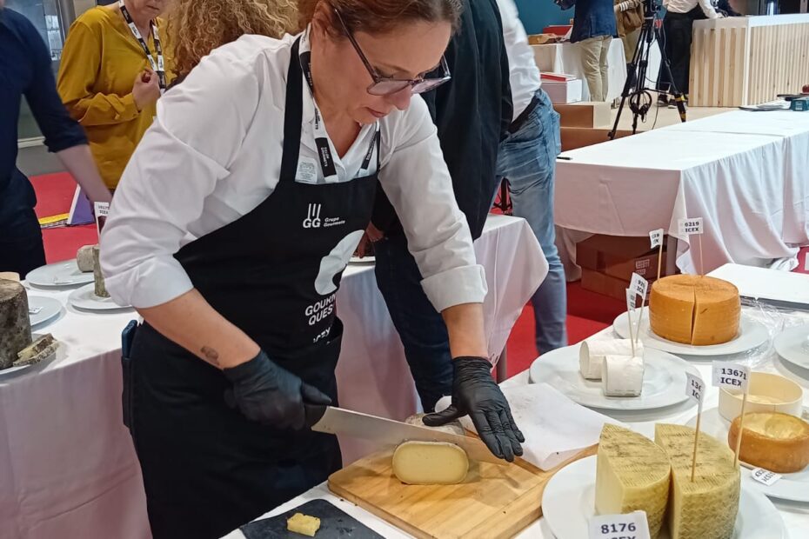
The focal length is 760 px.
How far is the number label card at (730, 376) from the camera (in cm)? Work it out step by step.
Edge pixels: (711, 376), (749, 376)
Real size: about 5.1 cm
Apparent size = 749 - 711 = 38 px
Distance from the camera = focal length * real size / apparent size = 760 * 5.1 / 38 = 102.0 cm
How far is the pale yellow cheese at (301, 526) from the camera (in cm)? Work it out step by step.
Edge pixels: (287, 519), (319, 529)
Real size: about 4.2 cm
Apparent size = sqrt((319 - 287)^2 + (529 - 519)^2) = 34 px
Distance from the camera = focal length * real size / apparent size = 760 * 4.2 / 34 = 93.9 cm
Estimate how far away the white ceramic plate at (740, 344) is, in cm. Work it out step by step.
Edge pixels: (613, 327), (770, 338)
Real size: about 31.1 cm
Apparent size = sqrt((770 - 613)^2 + (338 - 327)^2) = 157 px
Distance from the camera = focal length * real size / apparent size = 760 * 31.1 / 157 = 150.5 cm
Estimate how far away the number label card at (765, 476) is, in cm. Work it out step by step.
Edge pixels: (751, 470), (779, 479)
Real size: about 3.9 cm
Apparent size = sqrt((779 - 751)^2 + (479 - 470)^2) = 29 px
Distance from the camera = focal length * real size / apparent size = 760 * 3.9 / 29 = 102.2 cm
